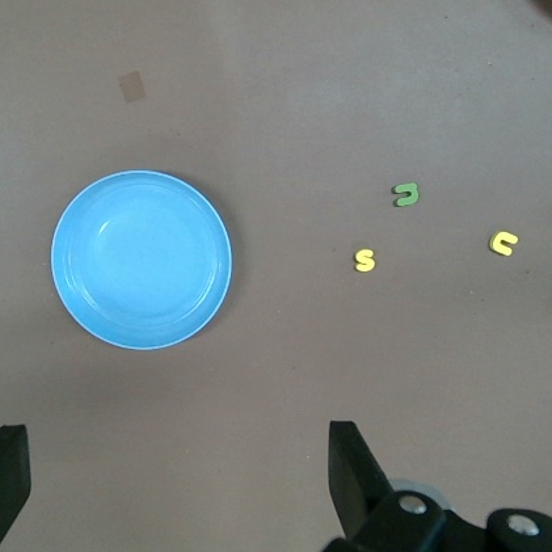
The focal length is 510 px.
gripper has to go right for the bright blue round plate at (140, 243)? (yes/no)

no

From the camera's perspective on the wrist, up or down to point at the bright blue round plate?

up

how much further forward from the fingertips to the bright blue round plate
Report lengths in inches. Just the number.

16

